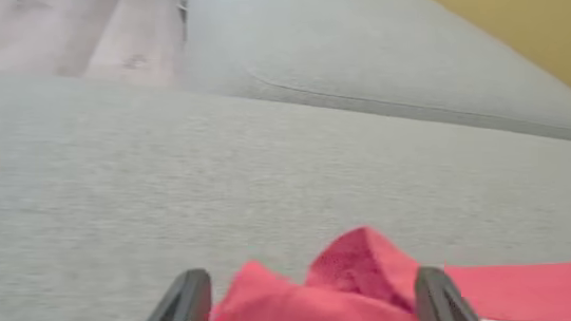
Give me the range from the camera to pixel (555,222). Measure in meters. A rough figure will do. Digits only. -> 0.29
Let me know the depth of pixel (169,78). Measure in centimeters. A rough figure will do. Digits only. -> 147
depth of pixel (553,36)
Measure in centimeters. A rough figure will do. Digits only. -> 94
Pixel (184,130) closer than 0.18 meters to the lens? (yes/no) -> no
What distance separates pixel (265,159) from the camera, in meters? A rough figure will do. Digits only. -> 0.29
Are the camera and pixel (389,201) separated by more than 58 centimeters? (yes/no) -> no
